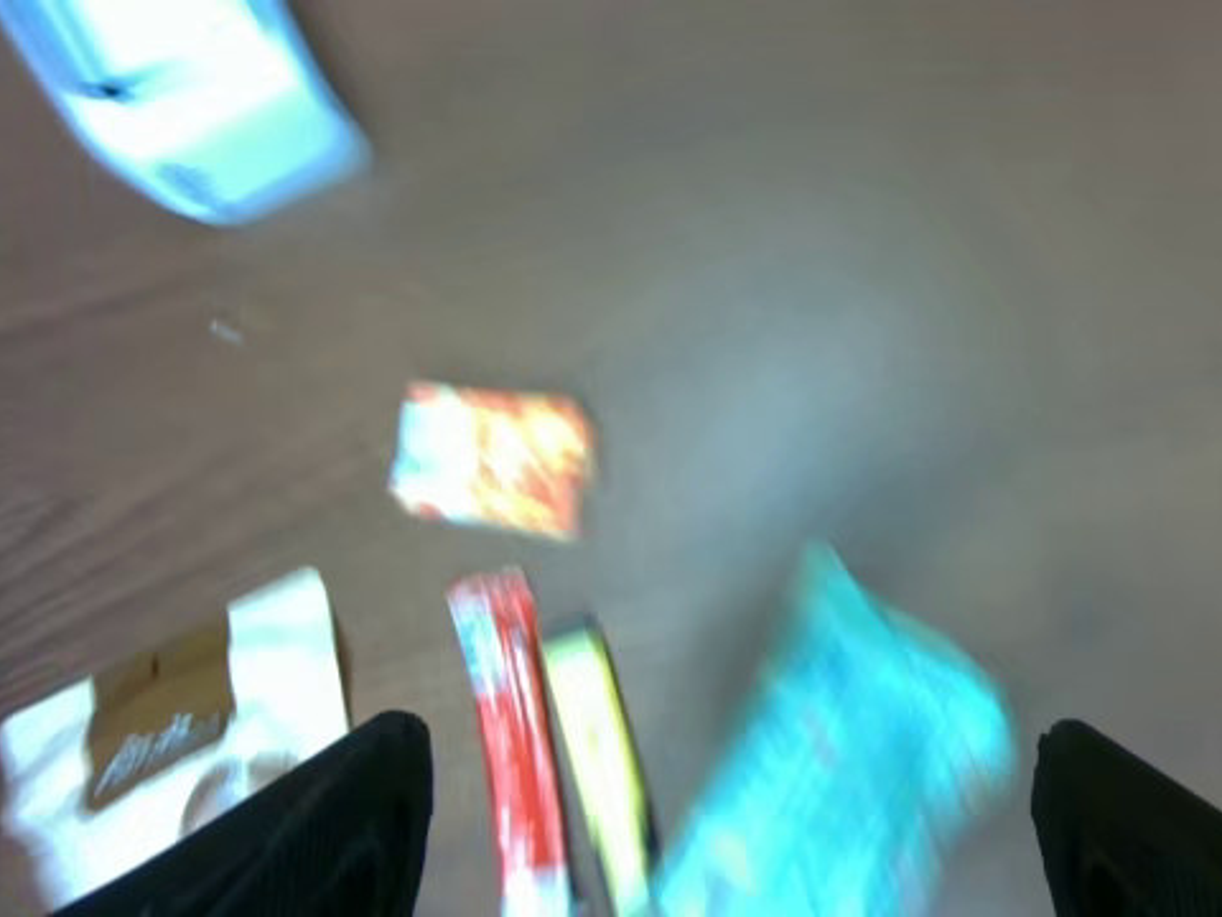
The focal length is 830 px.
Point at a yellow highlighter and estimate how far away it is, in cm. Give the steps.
Location: (579, 666)
Edge pixels: (574, 776), (636, 759)
Span in the image = √((636 − 574)² + (776 − 759)²) = 64 px
Physical span ≈ 2.7 cm
Distance = focal length × physical span / span in the image = 830 × 2.7 / 64 = 35.0 cm
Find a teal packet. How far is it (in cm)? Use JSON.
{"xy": [874, 752], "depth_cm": 24.3}
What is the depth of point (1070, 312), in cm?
36.7
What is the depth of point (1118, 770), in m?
0.077
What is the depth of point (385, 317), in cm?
38.4
